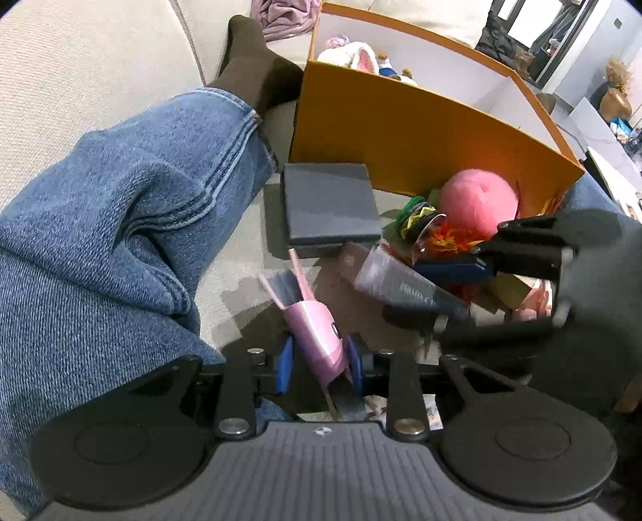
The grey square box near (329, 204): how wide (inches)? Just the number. 2.9
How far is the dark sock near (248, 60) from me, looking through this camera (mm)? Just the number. 304
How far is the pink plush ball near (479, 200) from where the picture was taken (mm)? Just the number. 215
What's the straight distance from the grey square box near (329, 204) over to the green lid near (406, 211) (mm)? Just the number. 70
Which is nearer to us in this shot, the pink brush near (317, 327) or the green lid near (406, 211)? pink brush
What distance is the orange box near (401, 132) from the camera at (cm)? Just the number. 21.2
